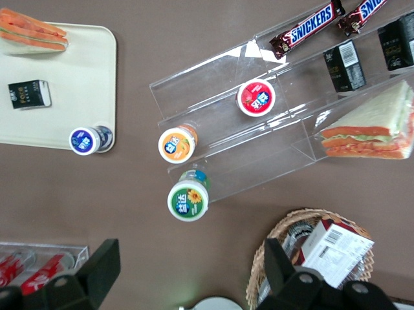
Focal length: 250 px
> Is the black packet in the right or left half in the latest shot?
right
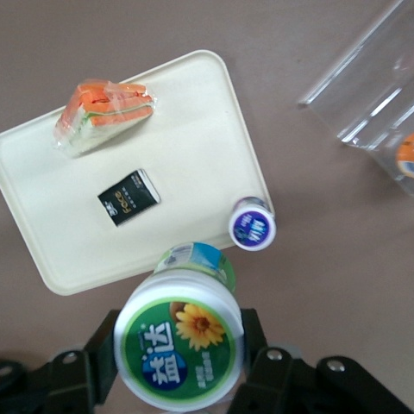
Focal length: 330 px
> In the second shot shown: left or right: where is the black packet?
left
